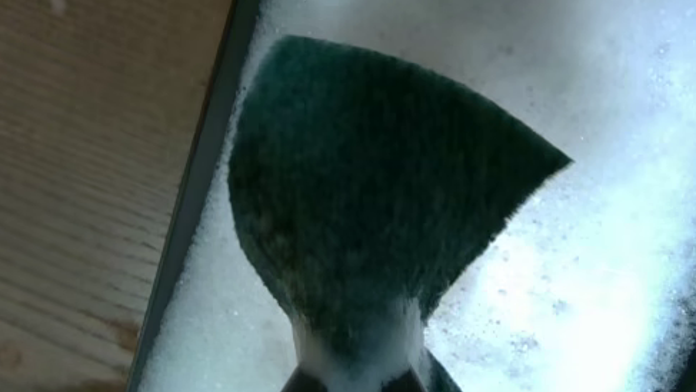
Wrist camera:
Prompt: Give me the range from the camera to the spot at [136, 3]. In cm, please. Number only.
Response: 16.4

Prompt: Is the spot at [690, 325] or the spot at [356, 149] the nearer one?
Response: spot at [356, 149]

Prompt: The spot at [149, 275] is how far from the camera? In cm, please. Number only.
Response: 18.0

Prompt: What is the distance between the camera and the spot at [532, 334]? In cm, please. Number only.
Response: 17.0

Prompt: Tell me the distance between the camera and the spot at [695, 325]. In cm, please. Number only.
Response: 16.3

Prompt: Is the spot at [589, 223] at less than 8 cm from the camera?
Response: Nope.

